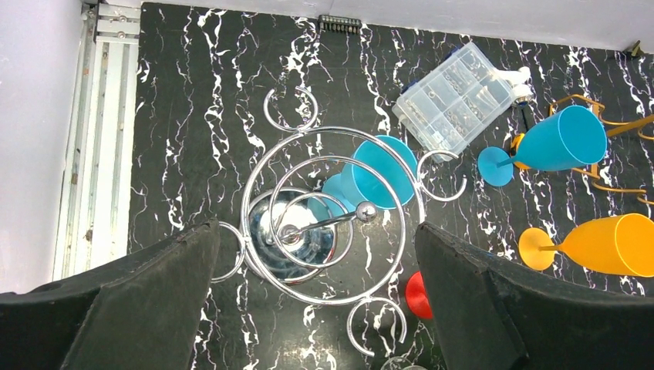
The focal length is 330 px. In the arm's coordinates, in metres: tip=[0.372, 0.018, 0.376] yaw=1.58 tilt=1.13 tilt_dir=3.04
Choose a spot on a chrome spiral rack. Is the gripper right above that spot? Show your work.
Chrome spiral rack: pixel (284, 227)
Spot straight below the gripper: (262, 256)
Offset right in the image ≈ 0.028 m
Offset up in the image ≈ 0.040 m
Image right, in the arm's axes = (cos(yaw), sin(yaw)) = (cos(1.58), sin(1.58)) = (-0.009, 1.000)
Image up, in the arm's axes = (-sin(yaw), cos(yaw)) = (-1.000, -0.009)
Move = offset right × image right + offset up × image up = 0.028 × (-0.009, 1.000) + 0.040 × (-1.000, -0.009) = (-0.040, 0.028) m
Goal = tip + move = (0.372, 0.018) + (-0.040, 0.028) = (0.332, 0.046) m
Distance to move = √((-0.040)² + 0.028²) = 0.049 m
Lined up (within 0.02 m)? 0.049 ≥ 0.02, so no
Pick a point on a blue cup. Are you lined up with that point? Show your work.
Blue cup: pixel (362, 188)
Spot straight below the gripper: (262, 256)
Offset right in the image ≈ 0.098 m
Offset up in the image ≈ 0.071 m
Image right, in the arm's axes = (cos(yaw), sin(yaw)) = (cos(1.58), sin(1.58)) = (-0.009, 1.000)
Image up, in the arm's axes = (-sin(yaw), cos(yaw)) = (-1.000, -0.009)
Move = offset right × image right + offset up × image up = 0.098 × (-0.009, 1.000) + 0.071 × (-1.000, -0.009) = (-0.072, 0.097) m
Goal = tip + move = (0.372, 0.018) + (-0.072, 0.097) = (0.300, 0.115) m
Distance to move = √((-0.072)² + 0.097²) = 0.121 m
Lined up (within 0.02 m)? 0.121 ≥ 0.02, so no
